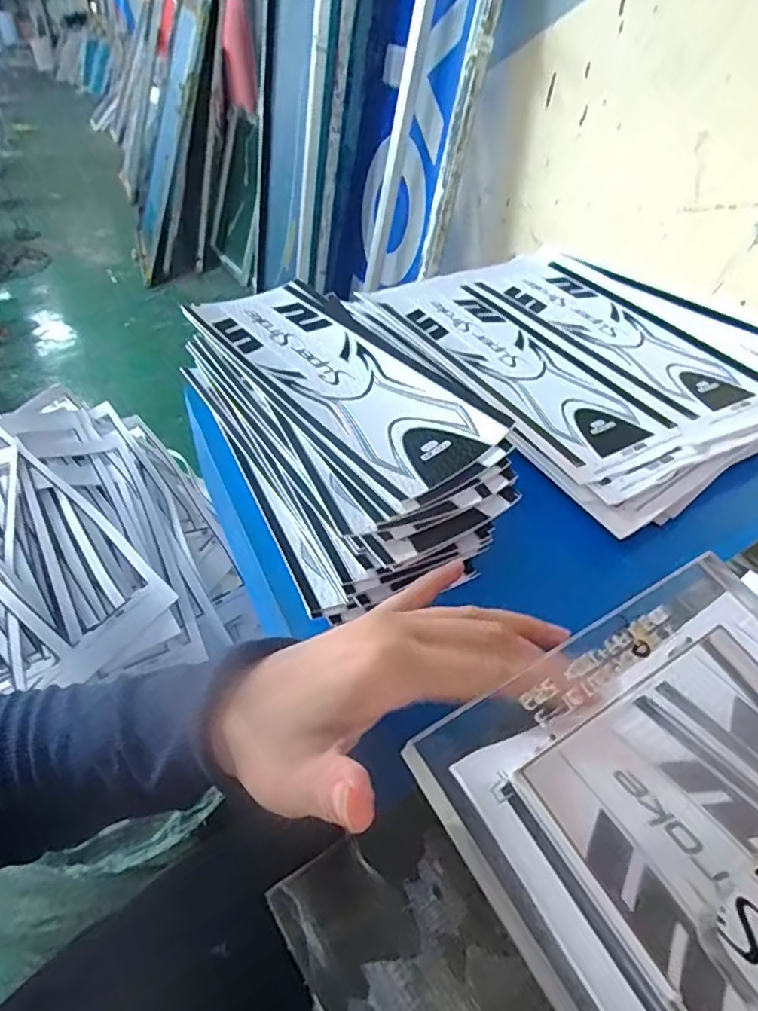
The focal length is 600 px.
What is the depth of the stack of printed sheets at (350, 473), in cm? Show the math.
Edges: (198, 305), (361, 614)
Real size: about 24.4 cm
Size in pixels = sqrt((361 - 198)^2 + (614 - 305)^2) = 349 px
Depth = focal length * real size / size in pixels = 600 * 24.4 / 349 = 41.9 cm
